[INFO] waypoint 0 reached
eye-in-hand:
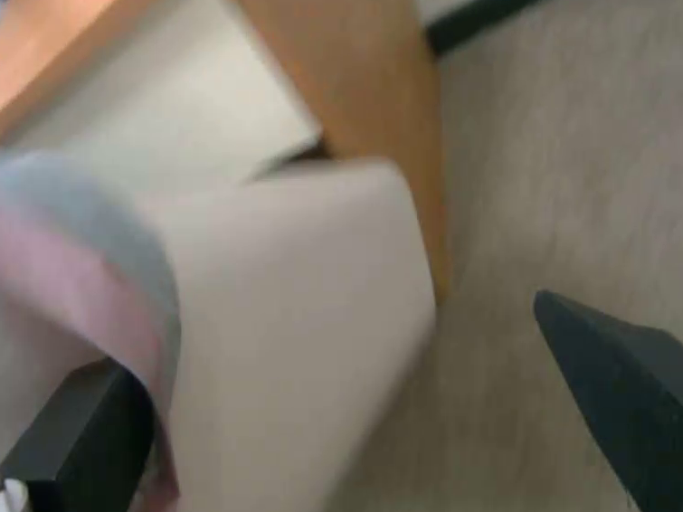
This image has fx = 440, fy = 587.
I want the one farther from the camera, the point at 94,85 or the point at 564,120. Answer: point at 564,120
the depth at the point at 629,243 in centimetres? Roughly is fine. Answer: 50
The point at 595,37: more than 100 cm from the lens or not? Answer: No.
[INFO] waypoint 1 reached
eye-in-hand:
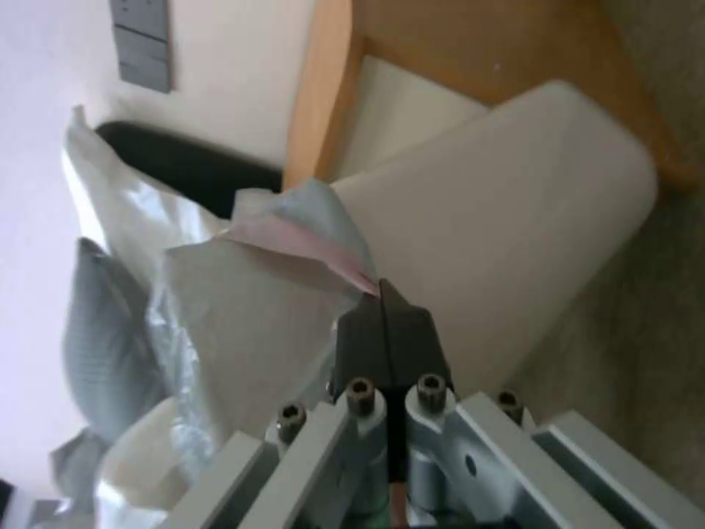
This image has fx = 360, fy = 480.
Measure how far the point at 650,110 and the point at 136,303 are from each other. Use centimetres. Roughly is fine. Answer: 84
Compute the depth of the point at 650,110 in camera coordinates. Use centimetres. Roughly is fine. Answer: 47
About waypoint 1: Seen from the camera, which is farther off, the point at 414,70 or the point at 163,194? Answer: point at 163,194
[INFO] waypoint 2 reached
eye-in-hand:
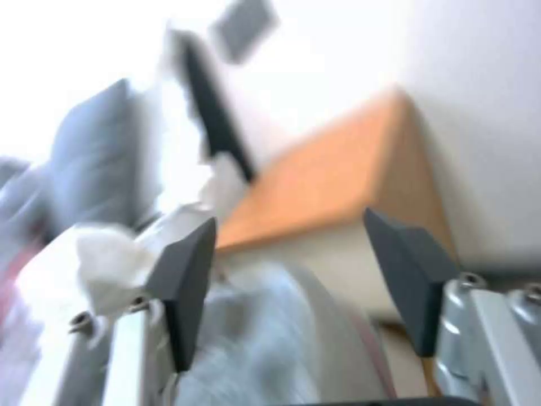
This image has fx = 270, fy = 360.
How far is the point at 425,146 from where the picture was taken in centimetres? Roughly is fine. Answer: 60
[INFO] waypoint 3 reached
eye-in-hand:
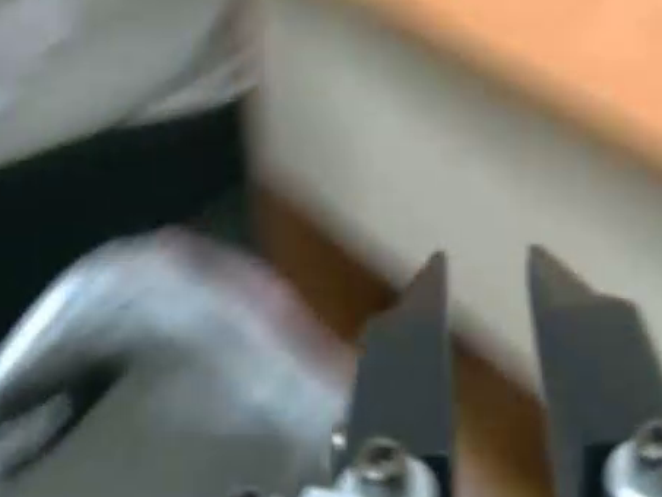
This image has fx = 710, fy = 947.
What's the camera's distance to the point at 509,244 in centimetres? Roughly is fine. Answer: 41
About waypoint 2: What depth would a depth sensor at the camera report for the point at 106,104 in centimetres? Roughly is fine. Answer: 64
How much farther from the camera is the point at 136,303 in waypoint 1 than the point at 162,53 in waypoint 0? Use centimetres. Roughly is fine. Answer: 34
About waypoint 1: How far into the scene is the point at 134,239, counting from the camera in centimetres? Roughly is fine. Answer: 69
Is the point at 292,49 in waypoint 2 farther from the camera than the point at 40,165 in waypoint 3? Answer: Yes.
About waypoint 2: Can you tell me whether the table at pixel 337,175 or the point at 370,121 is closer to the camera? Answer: table at pixel 337,175
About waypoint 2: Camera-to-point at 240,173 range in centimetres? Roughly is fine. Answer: 83
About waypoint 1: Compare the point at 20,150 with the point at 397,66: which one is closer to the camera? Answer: point at 397,66
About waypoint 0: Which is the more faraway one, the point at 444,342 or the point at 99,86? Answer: point at 444,342
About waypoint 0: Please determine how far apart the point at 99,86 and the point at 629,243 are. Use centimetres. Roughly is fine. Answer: 54
